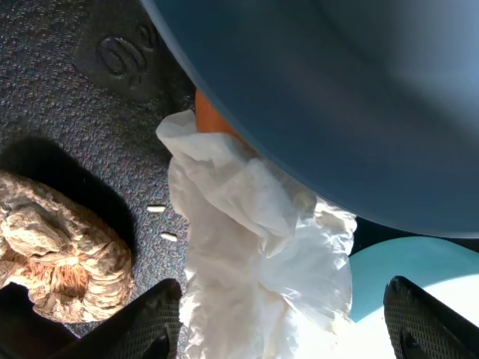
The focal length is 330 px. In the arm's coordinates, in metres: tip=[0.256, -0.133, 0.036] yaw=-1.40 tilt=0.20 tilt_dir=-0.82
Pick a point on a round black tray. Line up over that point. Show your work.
Round black tray: pixel (23, 90)
Going straight down, the gripper lands at: (281, 295)
Offset right in the picture ≈ -0.080 m
Offset up in the picture ≈ 0.055 m
Picture right, in the arm's axes = (cos(yaw), sin(yaw)) = (cos(-1.40), sin(-1.40)) = (0.170, -0.985)
Picture up, in the arm's axes = (-sin(yaw), cos(yaw)) = (0.985, 0.170)
Move = offset right × picture right + offset up × picture up = -0.080 × (0.170, -0.985) + 0.055 × (0.985, 0.170) = (0.041, 0.088) m
Goal = tip + move = (0.256, -0.133) + (0.041, 0.088) = (0.297, -0.045) m
Length of the move = √(0.041² + 0.088²) = 0.097 m
Already lined up (within 0.02 m)? 0.097 ≥ 0.02, so no
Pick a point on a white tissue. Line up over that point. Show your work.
White tissue: pixel (252, 248)
Going straight down, the gripper lands at: (281, 295)
Offset right in the picture ≈ -0.008 m
Offset up in the picture ≈ 0.022 m
Picture right, in the arm's axes = (cos(yaw), sin(yaw)) = (cos(-1.40), sin(-1.40)) = (0.170, -0.985)
Picture up, in the arm's axes = (-sin(yaw), cos(yaw)) = (0.985, 0.170)
Move = offset right × picture right + offset up × picture up = -0.008 × (0.170, -0.985) + 0.022 × (0.985, 0.170) = (0.020, 0.012) m
Goal = tip + move = (0.256, -0.133) + (0.020, 0.012) = (0.276, -0.121) m
Length of the move = √(0.020² + 0.012²) = 0.023 m
Already lined up (within 0.02 m)? 0.023 ≥ 0.02, so no
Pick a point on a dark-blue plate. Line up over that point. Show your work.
Dark-blue plate: pixel (413, 100)
Going straight down, the gripper lands at: (281, 295)
Offset right in the picture ≈ 0.057 m
Offset up in the picture ≈ 0.052 m
Picture right, in the arm's axes = (cos(yaw), sin(yaw)) = (cos(-1.40), sin(-1.40)) = (0.170, -0.985)
Picture up, in the arm's axes = (-sin(yaw), cos(yaw)) = (0.985, 0.170)
Move = offset right × picture right + offset up × picture up = 0.057 × (0.170, -0.985) + 0.052 × (0.985, 0.170) = (0.061, -0.047) m
Goal = tip + move = (0.256, -0.133) + (0.061, -0.047) = (0.317, -0.180) m
Length of the move = √(0.061² + (-0.047)²) = 0.077 m
Already lined up (within 0.02 m)? 0.077 ≥ 0.02, so no
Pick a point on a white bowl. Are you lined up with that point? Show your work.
White bowl: pixel (462, 298)
Going straight down, the gripper lands at: (281, 295)
Offset right in the picture ≈ 0.061 m
Offset up in the picture ≈ -0.007 m
Picture right, in the arm's axes = (cos(yaw), sin(yaw)) = (cos(-1.40), sin(-1.40)) = (0.170, -0.985)
Picture up, in the arm's axes = (-sin(yaw), cos(yaw)) = (0.985, 0.170)
Move = offset right × picture right + offset up × picture up = 0.061 × (0.170, -0.985) + (-0.007) × (0.985, 0.170) = (0.003, -0.061) m
Goal = tip + move = (0.256, -0.133) + (0.003, -0.061) = (0.259, -0.194) m
Length of the move = √(0.003² + (-0.061)²) = 0.061 m
Lined up (within 0.02 m)? 0.061 ≥ 0.02, so no
